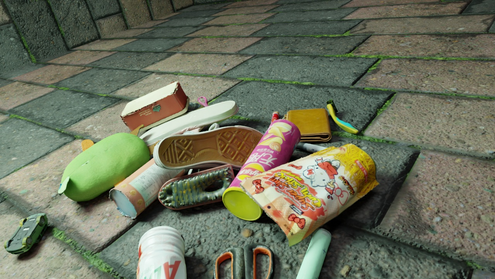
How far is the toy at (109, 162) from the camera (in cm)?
77.8
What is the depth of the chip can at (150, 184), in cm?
71.8
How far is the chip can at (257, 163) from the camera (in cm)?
64.9
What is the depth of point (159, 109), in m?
0.90
